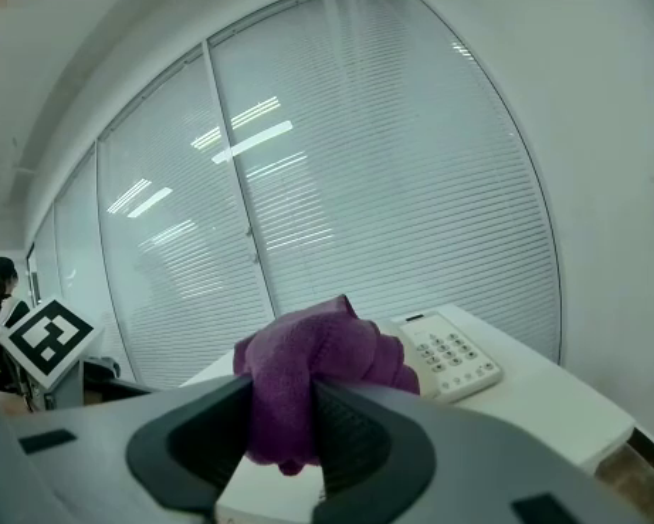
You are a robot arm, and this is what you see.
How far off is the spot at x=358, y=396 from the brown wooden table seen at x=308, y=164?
I can't find the brown wooden table in this picture.
